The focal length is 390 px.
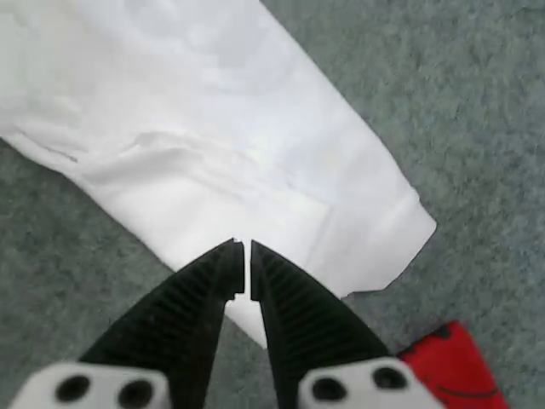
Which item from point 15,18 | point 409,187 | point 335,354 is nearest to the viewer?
point 335,354

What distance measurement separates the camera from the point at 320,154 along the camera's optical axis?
8.47 inches

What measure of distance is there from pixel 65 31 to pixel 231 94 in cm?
8.5

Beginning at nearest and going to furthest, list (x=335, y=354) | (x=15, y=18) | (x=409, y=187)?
1. (x=335, y=354)
2. (x=15, y=18)
3. (x=409, y=187)

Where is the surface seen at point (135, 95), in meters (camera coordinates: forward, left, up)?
(0.198, 0.067, 0.053)

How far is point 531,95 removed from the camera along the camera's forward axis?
226mm

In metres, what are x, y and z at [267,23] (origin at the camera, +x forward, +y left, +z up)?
(0.201, 0.000, 0.091)

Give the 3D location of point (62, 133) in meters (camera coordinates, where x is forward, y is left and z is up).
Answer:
(0.196, 0.103, 0.033)

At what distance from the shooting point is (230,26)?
0.651 feet

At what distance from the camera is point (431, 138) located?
0.730 ft

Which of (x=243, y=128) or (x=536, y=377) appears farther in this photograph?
(x=536, y=377)

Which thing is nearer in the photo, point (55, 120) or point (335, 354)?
point (335, 354)

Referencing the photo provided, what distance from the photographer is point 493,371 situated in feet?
0.834

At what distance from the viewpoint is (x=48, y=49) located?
0.621 ft

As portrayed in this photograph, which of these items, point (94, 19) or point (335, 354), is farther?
point (94, 19)

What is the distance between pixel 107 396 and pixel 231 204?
0.147m

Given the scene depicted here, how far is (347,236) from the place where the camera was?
0.225m

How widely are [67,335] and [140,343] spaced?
6.21 inches

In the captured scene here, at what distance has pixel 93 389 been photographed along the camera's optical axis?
0.233 feet

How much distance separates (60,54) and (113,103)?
1.31 inches

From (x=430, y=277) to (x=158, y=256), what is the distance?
16.2 cm

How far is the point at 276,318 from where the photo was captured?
99 mm

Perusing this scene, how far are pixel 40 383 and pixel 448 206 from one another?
220mm
